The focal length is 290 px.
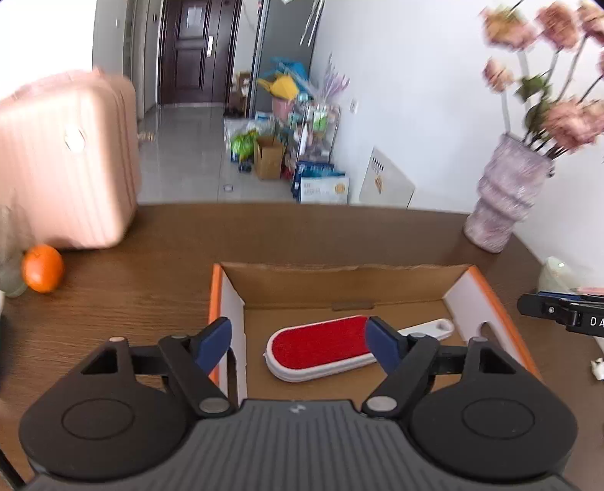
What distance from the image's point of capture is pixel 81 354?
0.22m

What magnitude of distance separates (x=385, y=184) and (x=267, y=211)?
987 millimetres

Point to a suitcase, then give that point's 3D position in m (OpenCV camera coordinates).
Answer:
(64, 160), at (-0.282, -0.103, 0.241)

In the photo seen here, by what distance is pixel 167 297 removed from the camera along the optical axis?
0.31 meters

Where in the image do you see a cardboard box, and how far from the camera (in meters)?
[416, 281], 0.345 meters

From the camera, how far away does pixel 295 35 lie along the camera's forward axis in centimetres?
218.8

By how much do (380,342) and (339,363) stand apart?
0.15 meters

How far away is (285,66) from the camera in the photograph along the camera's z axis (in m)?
2.05

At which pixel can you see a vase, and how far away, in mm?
(504, 198), 450 mm

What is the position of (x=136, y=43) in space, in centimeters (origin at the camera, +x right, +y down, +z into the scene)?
(-205.1, -254.6, 244.6)

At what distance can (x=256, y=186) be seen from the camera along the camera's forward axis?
2115 mm

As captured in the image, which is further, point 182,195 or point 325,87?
point 325,87

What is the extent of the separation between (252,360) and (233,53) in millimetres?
4465

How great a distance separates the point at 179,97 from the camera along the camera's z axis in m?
3.68

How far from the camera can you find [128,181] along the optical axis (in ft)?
1.11

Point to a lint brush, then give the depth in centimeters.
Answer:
(320, 350), 26.3 centimeters

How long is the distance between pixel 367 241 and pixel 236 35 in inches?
168.74

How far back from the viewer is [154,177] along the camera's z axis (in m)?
2.03

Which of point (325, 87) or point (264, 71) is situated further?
point (264, 71)

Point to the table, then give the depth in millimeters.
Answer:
(148, 310), 292 millimeters

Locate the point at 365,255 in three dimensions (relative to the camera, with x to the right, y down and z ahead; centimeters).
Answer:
(9.9, 1.6, 43.8)

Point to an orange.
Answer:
(43, 268)

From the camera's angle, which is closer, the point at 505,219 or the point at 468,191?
the point at 505,219
